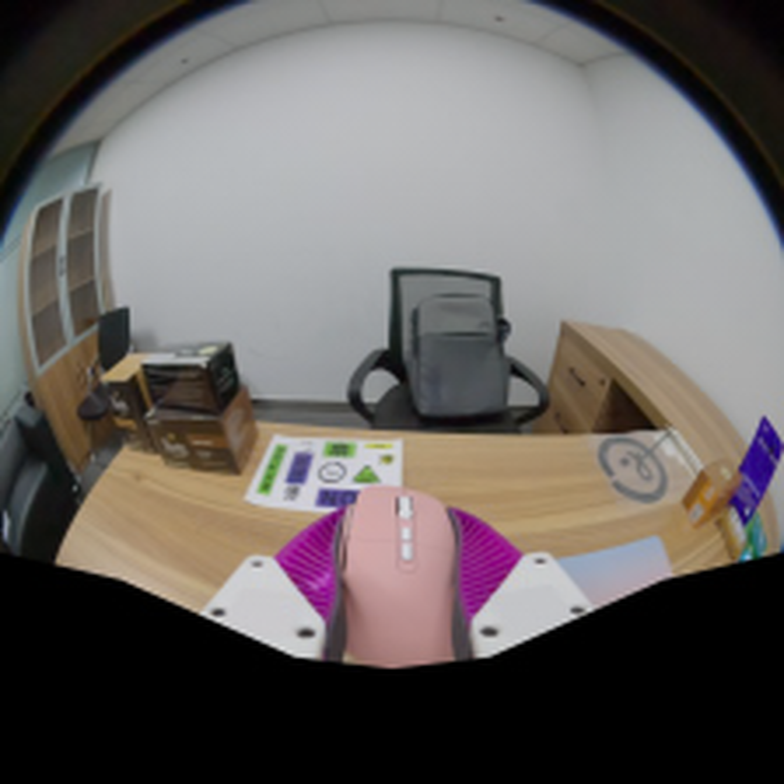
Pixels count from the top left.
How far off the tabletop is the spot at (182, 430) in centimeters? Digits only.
7.9

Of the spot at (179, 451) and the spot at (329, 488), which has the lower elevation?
spot at (329, 488)

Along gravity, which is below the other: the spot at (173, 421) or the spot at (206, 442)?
spot at (206, 442)

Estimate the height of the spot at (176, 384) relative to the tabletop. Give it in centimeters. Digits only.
14.2

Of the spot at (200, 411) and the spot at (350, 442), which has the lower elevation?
spot at (350, 442)

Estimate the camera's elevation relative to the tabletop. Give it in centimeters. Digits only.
30.2

